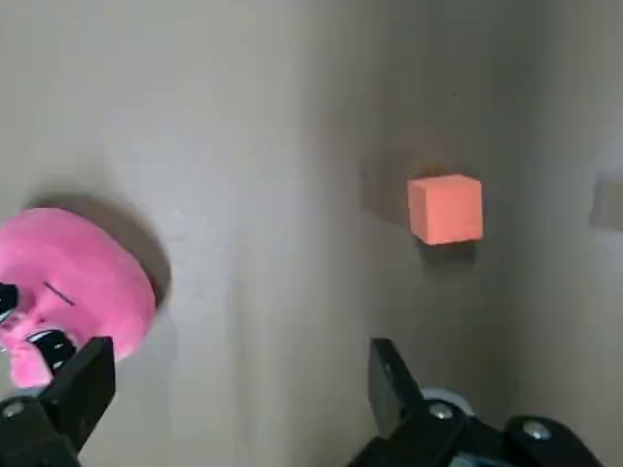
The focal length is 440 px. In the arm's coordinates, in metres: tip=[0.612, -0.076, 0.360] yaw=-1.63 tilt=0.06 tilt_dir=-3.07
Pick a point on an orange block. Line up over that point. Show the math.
Orange block: pixel (445, 203)
Going straight down, the gripper lands at: (262, 189)
Error right in the image: about 0.194 m
Error up in the image: about -0.008 m
Image right, in the arm's axes = (cos(yaw), sin(yaw)) = (cos(-1.63), sin(-1.63)) = (-0.059, -0.998)
Image up, in the arm's axes = (-sin(yaw), cos(yaw)) = (0.998, -0.059)
Move = error right * image right + error up * image up = 0.194 * (-0.059, -0.998) + (-0.008) * (0.998, -0.059) = (-0.019, -0.193) m
Goal = tip + move = (0.612, -0.076) + (-0.019, -0.193) = (0.593, -0.269) m
Length of the move = sqrt((-0.019)^2 + (-0.193)^2) = 0.194 m
Lined up already (within 0.02 m)? 0.194 >= 0.02, so no
